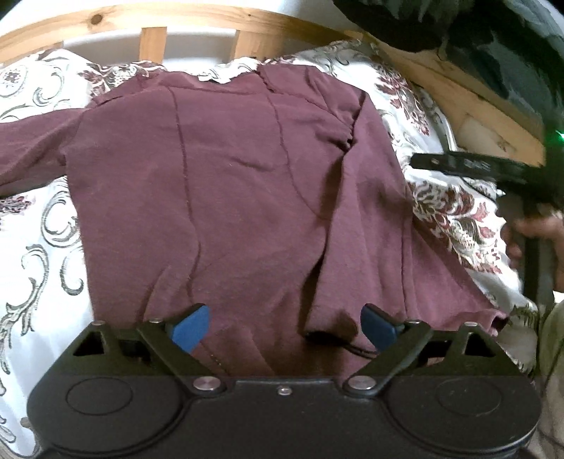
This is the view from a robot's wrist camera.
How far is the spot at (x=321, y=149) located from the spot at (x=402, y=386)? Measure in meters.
About 0.305 meters
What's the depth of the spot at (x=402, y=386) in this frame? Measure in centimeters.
About 5.4 centimeters
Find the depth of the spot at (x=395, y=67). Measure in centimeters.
About 43.2 centimeters
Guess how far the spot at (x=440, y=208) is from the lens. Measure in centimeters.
About 32.1 centimeters
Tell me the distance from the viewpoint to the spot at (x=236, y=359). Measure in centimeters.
About 13.9 centimeters
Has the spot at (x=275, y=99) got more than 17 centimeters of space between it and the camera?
Yes
